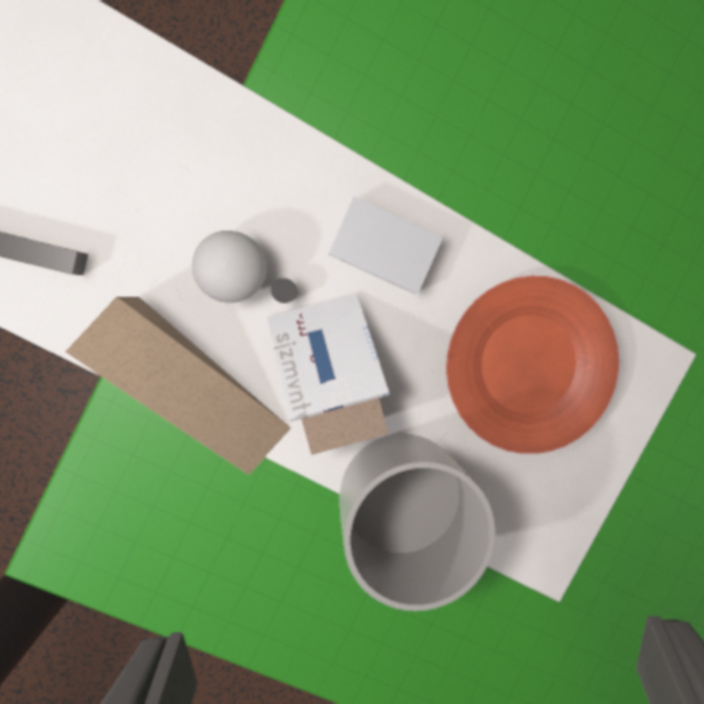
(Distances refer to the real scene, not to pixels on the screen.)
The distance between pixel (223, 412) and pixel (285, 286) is 10.5 cm.
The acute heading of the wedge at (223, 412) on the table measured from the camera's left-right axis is 42°.
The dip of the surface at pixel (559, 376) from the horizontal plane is 0°.
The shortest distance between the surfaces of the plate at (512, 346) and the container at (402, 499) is 2.6 cm.
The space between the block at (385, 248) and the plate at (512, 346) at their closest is 4.0 cm.
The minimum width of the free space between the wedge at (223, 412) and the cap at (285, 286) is 6.7 cm.
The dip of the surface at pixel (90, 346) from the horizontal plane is 20°.
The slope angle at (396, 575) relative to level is 90°.
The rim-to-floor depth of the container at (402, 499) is 8.5 cm.
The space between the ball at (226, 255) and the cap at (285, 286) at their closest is 0.7 cm.
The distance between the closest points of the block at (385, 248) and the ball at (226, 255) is 4.6 cm.
